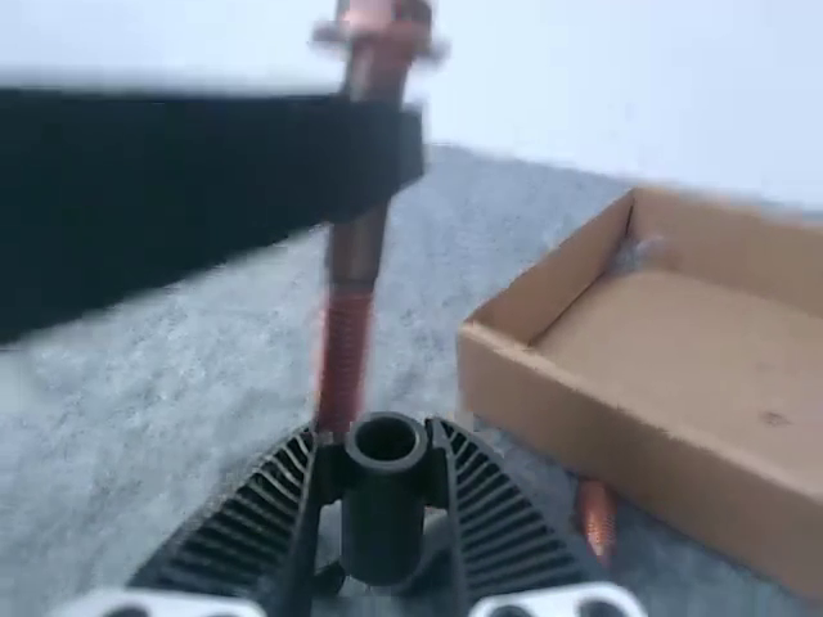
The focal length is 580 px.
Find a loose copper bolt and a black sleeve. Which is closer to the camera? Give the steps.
Loose copper bolt: pixel (594, 518), depth ≈ 17.1 cm
Black sleeve: pixel (383, 503), depth ≈ 11.8 cm
Compare the depths: 11.8 < 17.1
Answer: black sleeve
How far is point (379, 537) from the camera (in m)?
0.124
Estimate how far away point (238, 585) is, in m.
0.081
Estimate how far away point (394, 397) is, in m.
0.225
